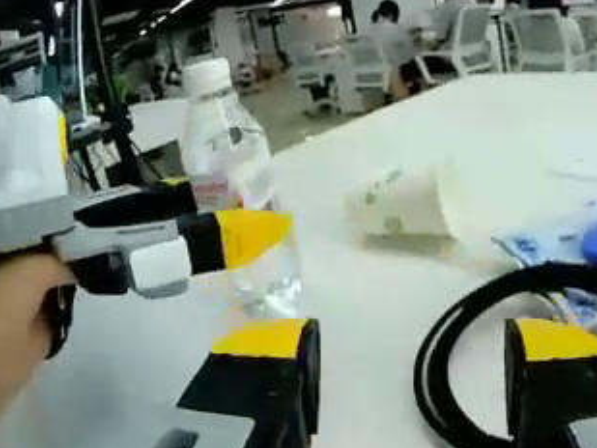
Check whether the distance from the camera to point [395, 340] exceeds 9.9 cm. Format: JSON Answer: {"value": true}
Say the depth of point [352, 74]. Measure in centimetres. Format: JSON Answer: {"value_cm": 354.2}
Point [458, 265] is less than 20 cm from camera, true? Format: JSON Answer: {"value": false}
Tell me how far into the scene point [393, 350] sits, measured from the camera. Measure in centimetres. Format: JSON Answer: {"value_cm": 23.4}
